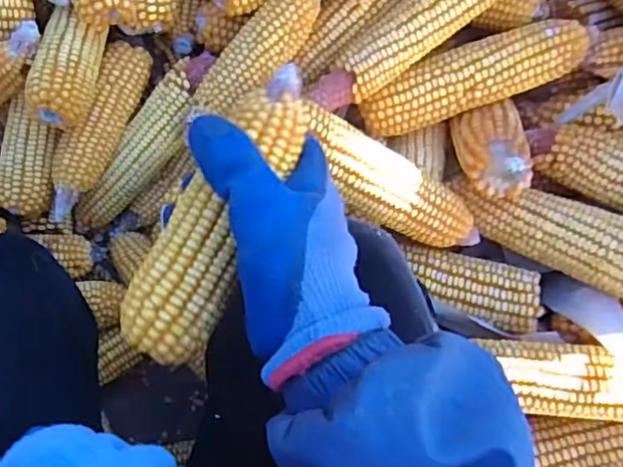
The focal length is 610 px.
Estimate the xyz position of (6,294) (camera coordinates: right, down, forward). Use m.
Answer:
(-0.221, 0.044, 0.402)

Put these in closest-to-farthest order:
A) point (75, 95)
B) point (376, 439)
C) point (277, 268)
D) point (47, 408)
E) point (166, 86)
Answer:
point (376, 439), point (277, 268), point (47, 408), point (75, 95), point (166, 86)

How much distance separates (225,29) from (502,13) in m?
0.22

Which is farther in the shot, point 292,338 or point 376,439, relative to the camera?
point 292,338

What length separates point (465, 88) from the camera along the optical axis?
1.740ft

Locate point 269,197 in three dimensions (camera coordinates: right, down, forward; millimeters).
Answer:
(-24, -18, 306)

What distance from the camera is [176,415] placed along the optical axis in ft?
1.99

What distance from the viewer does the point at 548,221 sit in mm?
523

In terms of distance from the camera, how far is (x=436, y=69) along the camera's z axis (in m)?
0.53

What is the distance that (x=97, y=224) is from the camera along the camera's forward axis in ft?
1.83

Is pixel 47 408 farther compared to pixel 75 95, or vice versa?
pixel 75 95

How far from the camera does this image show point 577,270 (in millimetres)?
521

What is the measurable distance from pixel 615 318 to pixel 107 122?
422 millimetres

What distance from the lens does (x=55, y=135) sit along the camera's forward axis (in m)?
0.51

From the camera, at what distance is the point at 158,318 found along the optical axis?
32.2 centimetres

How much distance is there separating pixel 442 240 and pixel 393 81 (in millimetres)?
136

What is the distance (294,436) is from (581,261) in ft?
1.04

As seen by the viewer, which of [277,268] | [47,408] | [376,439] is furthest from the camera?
[47,408]

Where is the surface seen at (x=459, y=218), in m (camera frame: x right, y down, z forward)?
(0.111, -0.012, 0.529)

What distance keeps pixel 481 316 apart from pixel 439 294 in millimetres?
35

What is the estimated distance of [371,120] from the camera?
0.55 metres

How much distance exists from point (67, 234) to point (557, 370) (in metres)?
0.42

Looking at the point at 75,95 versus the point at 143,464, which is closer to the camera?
the point at 143,464
